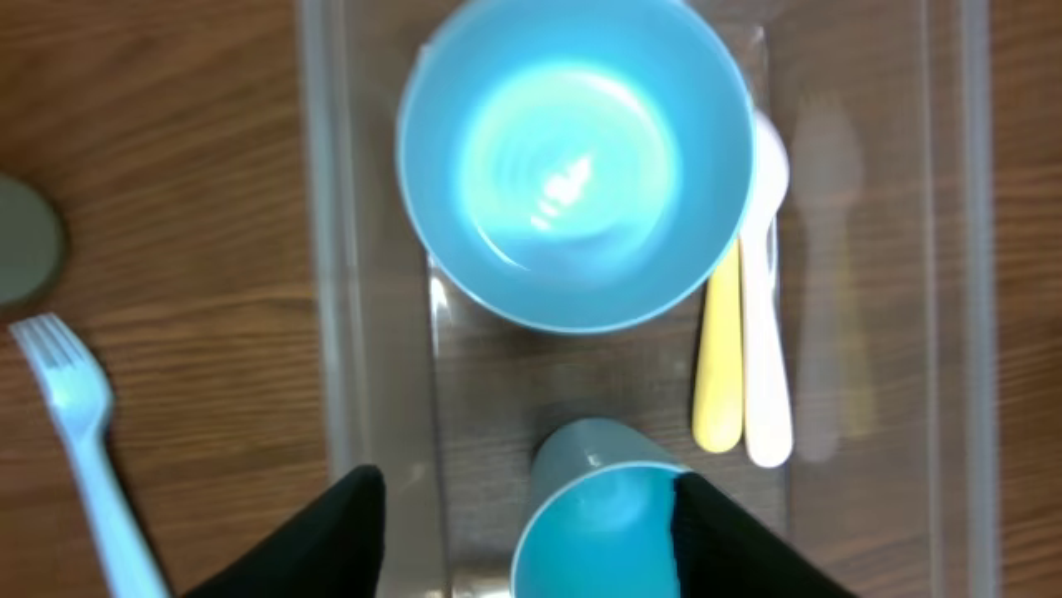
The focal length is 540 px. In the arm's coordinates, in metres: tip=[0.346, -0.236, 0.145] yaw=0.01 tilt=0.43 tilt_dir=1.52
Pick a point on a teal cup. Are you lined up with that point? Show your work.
Teal cup: at (599, 524)
Where the gripper would land: (522, 364)
Error right in the image: about 0.033 m
Error up in the image: about -0.066 m
Image right, in the arm's axes = (cos(yaw), sin(yaw)) = (cos(0.01), sin(0.01)) = (1.000, 0.010)
Image up, in the arm's axes = (-sin(yaw), cos(yaw)) = (-0.010, 1.000)
Move = error right * image right + error up * image up = 0.033 * (1.000, 0.010) + (-0.066) * (-0.010, 1.000) = (0.034, -0.066) m
New position = tip + move = (0.346, -0.236) + (0.034, -0.066) = (0.380, -0.302) m
Distance to move = sqrt(0.034^2 + (-0.066)^2) = 0.074 m
Lined up (within 0.02 m)? 0.074 >= 0.02, so no
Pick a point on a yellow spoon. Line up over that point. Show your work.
Yellow spoon: at (716, 374)
Where the gripper would land: (522, 364)
Error right in the image: about 0.085 m
Error up in the image: about -0.003 m
Image right, in the arm's axes = (cos(yaw), sin(yaw)) = (cos(0.01), sin(0.01)) = (1.000, 0.010)
Image up, in the arm's axes = (-sin(yaw), cos(yaw)) = (-0.010, 1.000)
Move = error right * image right + error up * image up = 0.085 * (1.000, 0.010) + (-0.003) * (-0.010, 1.000) = (0.085, -0.002) m
New position = tip + move = (0.346, -0.236) + (0.085, -0.002) = (0.431, -0.238) m
Distance to move = sqrt(0.085^2 + (-0.002)^2) = 0.085 m
Lined up to begin with (within 0.02 m)? 0.085 >= 0.02, so no
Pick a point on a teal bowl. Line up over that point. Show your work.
Teal bowl: at (571, 158)
Where the gripper would land: (522, 364)
Error right in the image: about 0.020 m
Error up in the image: about 0.090 m
Image right, in the arm's axes = (cos(yaw), sin(yaw)) = (cos(0.01), sin(0.01)) = (1.000, 0.010)
Image up, in the arm's axes = (-sin(yaw), cos(yaw)) = (-0.010, 1.000)
Move = error right * image right + error up * image up = 0.020 * (1.000, 0.010) + 0.090 * (-0.010, 1.000) = (0.019, 0.090) m
New position = tip + move = (0.346, -0.236) + (0.019, 0.090) = (0.365, -0.146) m
Distance to move = sqrt(0.019^2 + 0.090^2) = 0.092 m
Lined up to begin with (within 0.02 m)? 0.092 >= 0.02, so no
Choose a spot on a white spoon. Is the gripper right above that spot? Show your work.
White spoon: at (767, 333)
Where the gripper would land: (522, 364)
Error right in the image: about 0.108 m
Error up in the image: about 0.016 m
Image right, in the arm's axes = (cos(yaw), sin(yaw)) = (cos(0.01), sin(0.01)) = (1.000, 0.010)
Image up, in the arm's axes = (-sin(yaw), cos(yaw)) = (-0.010, 1.000)
Move = error right * image right + error up * image up = 0.108 * (1.000, 0.010) + 0.016 * (-0.010, 1.000) = (0.108, 0.017) m
New position = tip + move = (0.346, -0.236) + (0.108, 0.017) = (0.454, -0.219) m
Distance to move = sqrt(0.108^2 + 0.017^2) = 0.109 m
Lined up (within 0.02 m)? 0.109 >= 0.02, so no
